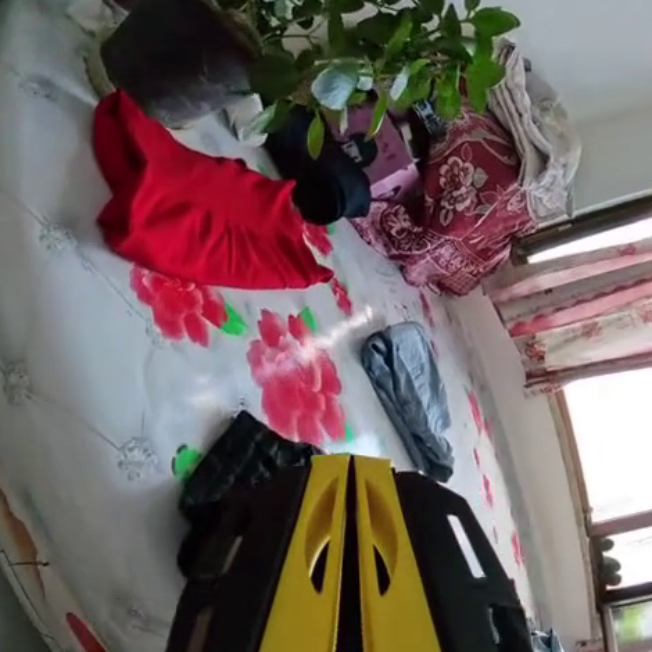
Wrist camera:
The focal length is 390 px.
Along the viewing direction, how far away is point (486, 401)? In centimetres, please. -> Approx. 166.3cm
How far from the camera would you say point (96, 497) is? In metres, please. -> Approx. 0.210m
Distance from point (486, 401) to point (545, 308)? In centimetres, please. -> Approx. 49.8cm
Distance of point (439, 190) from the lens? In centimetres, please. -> Approx. 92.1cm
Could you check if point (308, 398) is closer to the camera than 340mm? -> Nope
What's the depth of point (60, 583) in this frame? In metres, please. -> Approx. 0.182m
